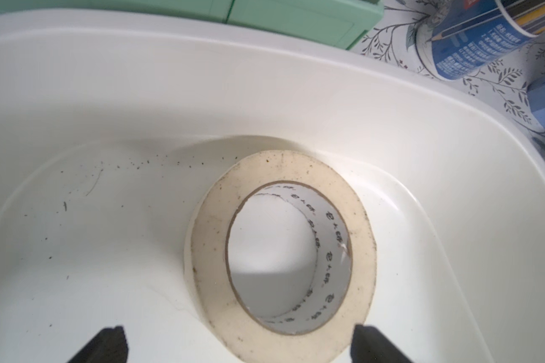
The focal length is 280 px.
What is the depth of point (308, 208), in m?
0.199
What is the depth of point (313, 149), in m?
0.205
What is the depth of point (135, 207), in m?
0.178
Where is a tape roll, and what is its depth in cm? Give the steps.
Pixel: (290, 343)
Edge pixels: (210, 329), (356, 196)
Size in the image = sqrt((356 - 210)**2 + (329 - 196)**2) = 197 px
Real size ~ 11.6 cm
Depth = focal length * real size / size in the image = 280 * 11.6 / 197 = 16.5 cm
